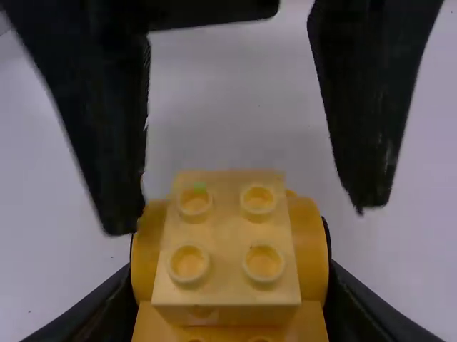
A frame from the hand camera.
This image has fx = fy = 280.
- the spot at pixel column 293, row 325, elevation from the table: 2.3 cm.
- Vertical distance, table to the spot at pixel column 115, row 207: 4.5 cm.
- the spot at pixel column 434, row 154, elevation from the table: 0.0 cm.
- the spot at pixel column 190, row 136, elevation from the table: 0.0 cm.
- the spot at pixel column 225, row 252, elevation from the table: 3.9 cm.
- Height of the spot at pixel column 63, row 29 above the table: 8.1 cm.
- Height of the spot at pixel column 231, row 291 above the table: 3.7 cm.
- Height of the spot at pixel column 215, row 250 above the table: 3.9 cm.
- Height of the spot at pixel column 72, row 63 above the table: 7.5 cm.
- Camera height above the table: 10.2 cm.
